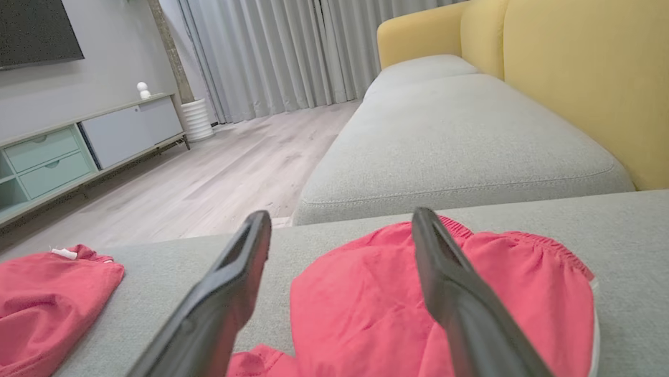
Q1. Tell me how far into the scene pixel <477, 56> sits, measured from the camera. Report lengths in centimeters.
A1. 180.8 cm

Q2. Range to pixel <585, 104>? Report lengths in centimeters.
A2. 70.1 cm

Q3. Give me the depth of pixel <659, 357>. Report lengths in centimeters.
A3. 19.4 cm

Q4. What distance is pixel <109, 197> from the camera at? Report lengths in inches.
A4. 88.1 in

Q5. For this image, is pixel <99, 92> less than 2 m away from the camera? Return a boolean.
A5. false

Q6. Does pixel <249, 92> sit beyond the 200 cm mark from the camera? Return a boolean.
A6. true

